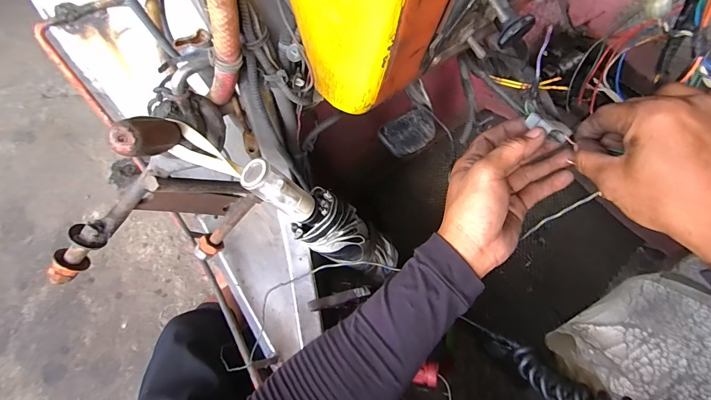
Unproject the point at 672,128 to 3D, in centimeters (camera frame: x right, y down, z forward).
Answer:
(19.4, -4.4, 21.8)

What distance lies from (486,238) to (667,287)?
0.15 m

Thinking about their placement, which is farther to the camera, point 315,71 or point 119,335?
point 119,335

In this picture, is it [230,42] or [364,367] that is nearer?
[230,42]

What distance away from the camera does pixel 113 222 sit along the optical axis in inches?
13.76

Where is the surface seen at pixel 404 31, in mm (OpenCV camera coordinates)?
(27, -92, 195)

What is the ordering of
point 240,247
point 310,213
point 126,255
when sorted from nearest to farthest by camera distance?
point 310,213, point 240,247, point 126,255

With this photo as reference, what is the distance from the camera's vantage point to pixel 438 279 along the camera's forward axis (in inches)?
11.49

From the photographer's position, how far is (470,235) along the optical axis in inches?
11.62

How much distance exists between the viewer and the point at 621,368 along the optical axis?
25.8 centimetres

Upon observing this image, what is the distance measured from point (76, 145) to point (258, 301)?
4.673 ft

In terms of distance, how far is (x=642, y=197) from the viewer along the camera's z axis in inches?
9.23

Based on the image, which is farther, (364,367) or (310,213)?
(310,213)

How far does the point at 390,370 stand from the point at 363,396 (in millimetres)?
29

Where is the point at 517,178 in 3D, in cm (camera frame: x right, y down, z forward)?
(16.1, -2.1, 35.4)

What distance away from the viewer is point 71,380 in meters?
1.08

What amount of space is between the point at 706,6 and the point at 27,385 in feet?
5.37

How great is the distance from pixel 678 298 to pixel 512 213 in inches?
5.30

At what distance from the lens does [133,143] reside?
0.756 feet

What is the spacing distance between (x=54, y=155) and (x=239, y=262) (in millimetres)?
1346

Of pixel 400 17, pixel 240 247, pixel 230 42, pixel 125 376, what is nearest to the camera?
pixel 400 17

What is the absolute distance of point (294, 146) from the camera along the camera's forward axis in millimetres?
411

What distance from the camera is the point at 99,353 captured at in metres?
1.12
